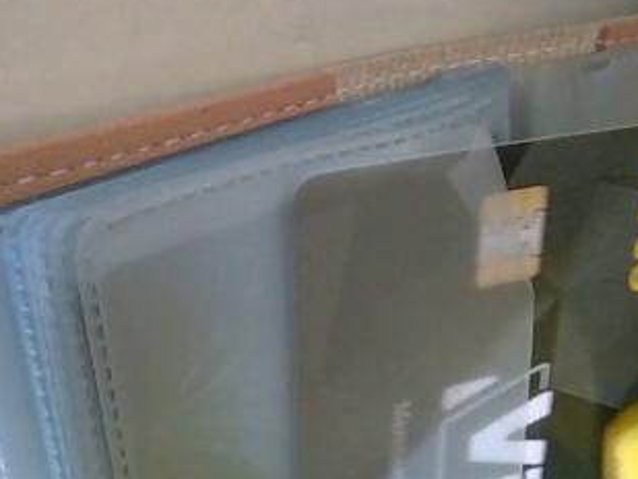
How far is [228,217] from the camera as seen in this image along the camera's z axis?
0.076 meters

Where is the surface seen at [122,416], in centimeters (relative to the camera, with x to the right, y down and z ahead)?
(-1.8, 1.6, 7.4)

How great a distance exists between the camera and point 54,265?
6.5cm

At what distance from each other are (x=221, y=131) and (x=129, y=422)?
30mm

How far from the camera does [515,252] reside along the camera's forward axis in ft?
0.323

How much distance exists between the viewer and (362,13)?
94 mm

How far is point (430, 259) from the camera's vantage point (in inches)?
3.63

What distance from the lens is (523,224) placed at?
9.8cm

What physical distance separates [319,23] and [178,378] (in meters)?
0.041

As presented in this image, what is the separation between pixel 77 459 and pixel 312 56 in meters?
0.049

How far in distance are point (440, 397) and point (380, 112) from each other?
1.40 inches

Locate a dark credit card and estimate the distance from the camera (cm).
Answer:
[591, 387], 11.1 cm

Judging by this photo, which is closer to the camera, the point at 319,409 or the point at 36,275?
the point at 36,275

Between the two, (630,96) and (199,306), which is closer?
(199,306)

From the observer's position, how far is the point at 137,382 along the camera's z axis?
0.242 ft

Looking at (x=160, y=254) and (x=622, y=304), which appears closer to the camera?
(x=160, y=254)

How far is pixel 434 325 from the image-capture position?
0.096m

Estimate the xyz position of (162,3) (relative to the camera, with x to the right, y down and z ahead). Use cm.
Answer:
(-1.5, -2.2, 7.8)
